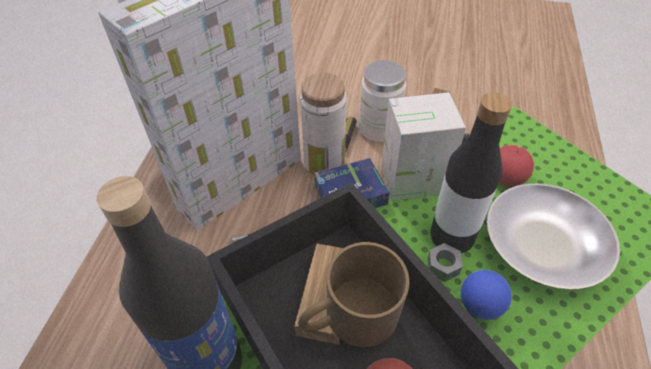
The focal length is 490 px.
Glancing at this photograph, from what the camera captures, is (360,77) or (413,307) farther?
(360,77)

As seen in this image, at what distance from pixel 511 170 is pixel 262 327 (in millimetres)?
392

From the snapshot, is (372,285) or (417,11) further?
(417,11)

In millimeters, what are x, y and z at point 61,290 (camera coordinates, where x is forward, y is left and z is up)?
(1648, 884, -354)

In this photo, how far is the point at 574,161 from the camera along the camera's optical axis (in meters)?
0.74

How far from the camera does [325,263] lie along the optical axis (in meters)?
0.60

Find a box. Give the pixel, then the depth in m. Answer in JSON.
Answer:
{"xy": [211, 94], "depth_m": 0.547}

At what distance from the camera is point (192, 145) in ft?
1.87

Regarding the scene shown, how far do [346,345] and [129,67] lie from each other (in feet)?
1.24

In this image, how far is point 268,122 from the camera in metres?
0.65

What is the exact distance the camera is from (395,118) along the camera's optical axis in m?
0.62

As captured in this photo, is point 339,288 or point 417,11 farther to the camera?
point 417,11

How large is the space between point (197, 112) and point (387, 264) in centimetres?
26.7

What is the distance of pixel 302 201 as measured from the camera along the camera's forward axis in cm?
70.1

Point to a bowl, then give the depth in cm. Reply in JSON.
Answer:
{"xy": [553, 236], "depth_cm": 65.2}

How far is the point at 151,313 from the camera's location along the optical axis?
383 millimetres

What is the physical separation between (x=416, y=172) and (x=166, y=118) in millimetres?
326

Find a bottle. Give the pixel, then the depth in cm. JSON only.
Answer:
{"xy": [471, 177], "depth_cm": 53.3}

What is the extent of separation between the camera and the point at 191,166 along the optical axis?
58.9 cm

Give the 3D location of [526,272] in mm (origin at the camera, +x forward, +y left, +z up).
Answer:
(605, -247, -108)
